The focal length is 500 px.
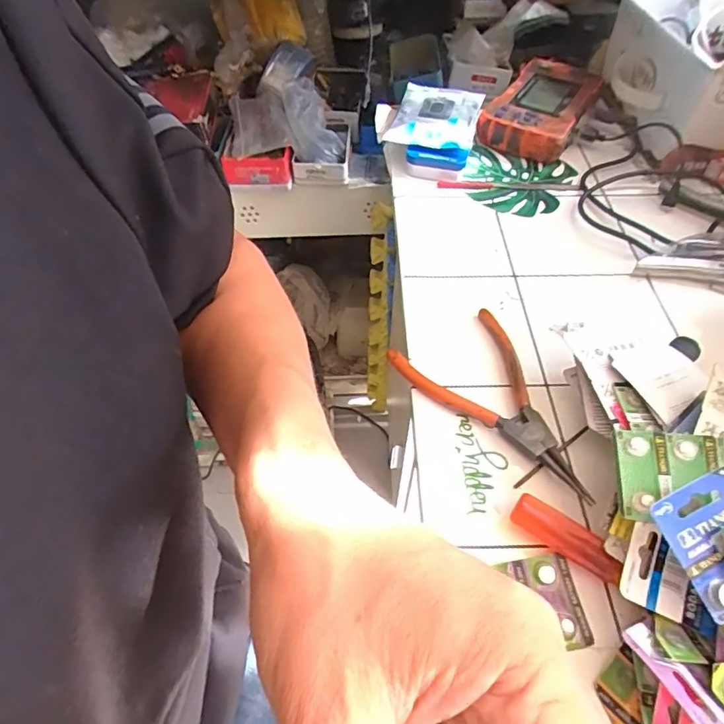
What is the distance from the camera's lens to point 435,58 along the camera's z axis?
74.6 centimetres

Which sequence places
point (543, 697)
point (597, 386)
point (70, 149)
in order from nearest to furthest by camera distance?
1. point (543, 697)
2. point (70, 149)
3. point (597, 386)

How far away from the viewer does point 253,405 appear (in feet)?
0.618

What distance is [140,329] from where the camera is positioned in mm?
196

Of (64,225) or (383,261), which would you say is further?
(383,261)

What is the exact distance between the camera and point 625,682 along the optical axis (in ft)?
0.874

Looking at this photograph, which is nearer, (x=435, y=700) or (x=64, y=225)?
(x=435, y=700)

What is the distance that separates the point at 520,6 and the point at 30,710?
858 mm

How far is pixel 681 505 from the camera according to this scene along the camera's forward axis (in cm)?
25.2

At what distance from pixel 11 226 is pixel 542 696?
0.649ft

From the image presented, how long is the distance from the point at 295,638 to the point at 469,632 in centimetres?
4.3

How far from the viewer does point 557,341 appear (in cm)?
37.1

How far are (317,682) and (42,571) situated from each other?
0.351 ft

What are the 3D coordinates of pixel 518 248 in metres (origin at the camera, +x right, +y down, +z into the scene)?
(0.147, -0.107, 0.473)

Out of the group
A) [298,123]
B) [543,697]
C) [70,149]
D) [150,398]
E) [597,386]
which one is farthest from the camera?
[298,123]

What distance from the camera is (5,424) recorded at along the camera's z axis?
0.160 metres

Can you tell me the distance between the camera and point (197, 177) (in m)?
0.239

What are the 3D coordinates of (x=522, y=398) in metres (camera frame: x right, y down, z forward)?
(0.115, 0.026, 0.359)

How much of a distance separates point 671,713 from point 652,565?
0.066 meters

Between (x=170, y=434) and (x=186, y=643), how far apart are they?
9.3 centimetres

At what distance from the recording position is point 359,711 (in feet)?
0.384

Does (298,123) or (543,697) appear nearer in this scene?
(543,697)

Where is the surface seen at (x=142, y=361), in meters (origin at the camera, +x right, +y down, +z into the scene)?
(-0.086, 0.000, 0.198)
